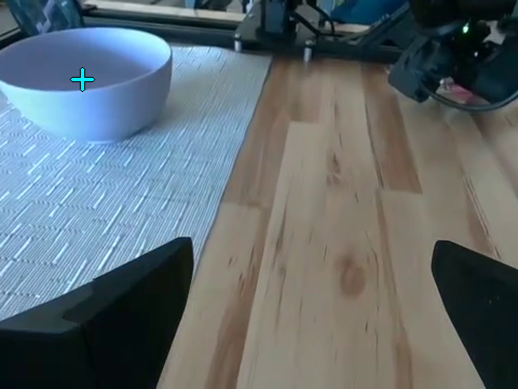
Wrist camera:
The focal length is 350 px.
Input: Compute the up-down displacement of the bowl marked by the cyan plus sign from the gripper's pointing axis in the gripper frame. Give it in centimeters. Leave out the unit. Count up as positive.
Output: +4.7
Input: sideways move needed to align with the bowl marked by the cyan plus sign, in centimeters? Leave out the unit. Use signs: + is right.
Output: -23.6
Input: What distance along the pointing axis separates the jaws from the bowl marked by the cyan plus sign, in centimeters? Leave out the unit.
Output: 30.2
